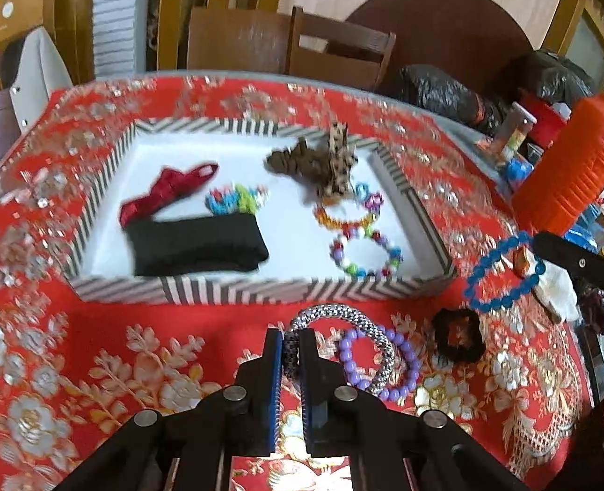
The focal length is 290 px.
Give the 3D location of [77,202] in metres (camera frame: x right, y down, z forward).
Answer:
(-0.238, -0.051, 0.237)

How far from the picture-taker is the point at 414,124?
1.879 feet

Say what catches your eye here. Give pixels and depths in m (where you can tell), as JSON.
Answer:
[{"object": "black cloth", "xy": [198, 244], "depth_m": 0.202}, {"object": "leopard scrunchie", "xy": [320, 164], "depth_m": 0.323}, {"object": "black-and-white rope bracelet", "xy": [338, 314]}, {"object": "purple bead bracelet", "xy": [378, 361]}, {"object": "black scrunchie", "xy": [458, 335], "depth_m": 0.241}, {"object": "red floral tablecloth", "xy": [58, 347], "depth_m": 0.149}]

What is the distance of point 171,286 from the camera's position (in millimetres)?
175

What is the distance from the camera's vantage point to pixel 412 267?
28.2 cm

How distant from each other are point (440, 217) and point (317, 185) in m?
0.176

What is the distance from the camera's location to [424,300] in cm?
26.1

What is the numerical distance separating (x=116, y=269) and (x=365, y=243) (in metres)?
0.233

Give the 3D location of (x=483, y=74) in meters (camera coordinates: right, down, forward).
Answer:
(0.919, -0.876, 1.045)

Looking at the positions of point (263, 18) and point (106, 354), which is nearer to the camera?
point (106, 354)

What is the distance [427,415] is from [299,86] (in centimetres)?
61.0

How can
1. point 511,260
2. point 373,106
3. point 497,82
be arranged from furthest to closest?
point 497,82 → point 373,106 → point 511,260

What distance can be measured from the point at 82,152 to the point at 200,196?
0.677ft

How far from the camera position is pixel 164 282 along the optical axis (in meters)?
0.171

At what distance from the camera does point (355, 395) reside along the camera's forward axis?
0.076m

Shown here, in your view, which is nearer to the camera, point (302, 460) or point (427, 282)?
point (302, 460)

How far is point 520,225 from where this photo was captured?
39.2 cm

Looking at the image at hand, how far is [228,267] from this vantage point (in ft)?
0.718
